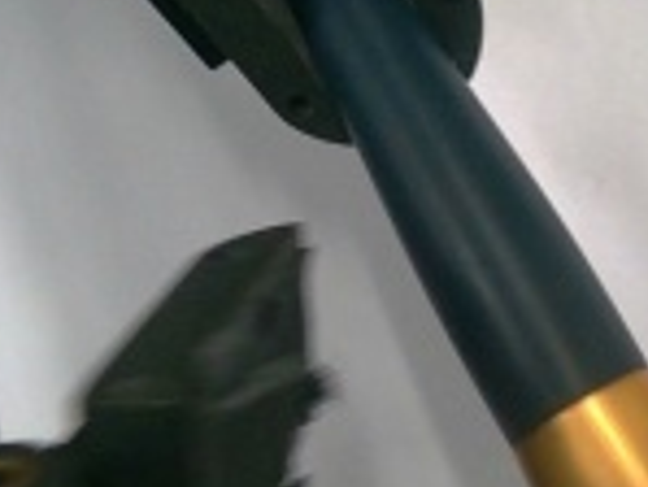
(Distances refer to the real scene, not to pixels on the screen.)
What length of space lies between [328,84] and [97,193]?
0.310ft

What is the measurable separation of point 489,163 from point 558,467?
0.03m

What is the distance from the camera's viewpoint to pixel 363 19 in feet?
0.39

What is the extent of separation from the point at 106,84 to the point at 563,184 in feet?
0.32

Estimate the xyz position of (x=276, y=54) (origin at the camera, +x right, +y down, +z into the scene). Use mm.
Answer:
(-5, -23, 119)

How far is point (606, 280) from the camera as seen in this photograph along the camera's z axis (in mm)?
161

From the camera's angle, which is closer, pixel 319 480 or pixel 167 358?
pixel 167 358

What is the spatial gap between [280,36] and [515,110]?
0.07m

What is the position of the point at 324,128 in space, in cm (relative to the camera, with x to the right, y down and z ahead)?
(0.0, -1.5, 12.6)

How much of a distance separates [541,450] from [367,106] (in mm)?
49

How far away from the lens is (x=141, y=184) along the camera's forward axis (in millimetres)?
200

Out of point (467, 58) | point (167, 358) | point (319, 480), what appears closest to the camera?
point (167, 358)

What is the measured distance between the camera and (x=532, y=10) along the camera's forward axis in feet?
0.58

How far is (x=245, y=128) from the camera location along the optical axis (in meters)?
0.19

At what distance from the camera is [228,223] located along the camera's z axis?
0.19 m

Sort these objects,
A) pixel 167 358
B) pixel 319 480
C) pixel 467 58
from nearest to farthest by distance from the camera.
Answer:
pixel 167 358, pixel 467 58, pixel 319 480

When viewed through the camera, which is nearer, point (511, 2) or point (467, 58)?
point (467, 58)

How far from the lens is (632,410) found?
0.08 m

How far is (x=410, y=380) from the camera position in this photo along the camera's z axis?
0.17 m

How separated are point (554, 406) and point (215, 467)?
3.1 cm

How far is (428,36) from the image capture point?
11.9 cm

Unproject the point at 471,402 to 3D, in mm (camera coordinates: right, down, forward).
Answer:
(27, 28, 167)
